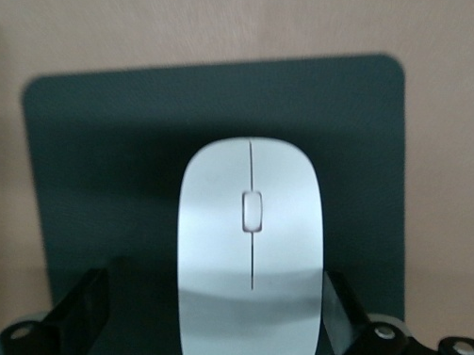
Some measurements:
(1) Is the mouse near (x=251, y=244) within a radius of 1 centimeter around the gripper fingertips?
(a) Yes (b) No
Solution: (b) No
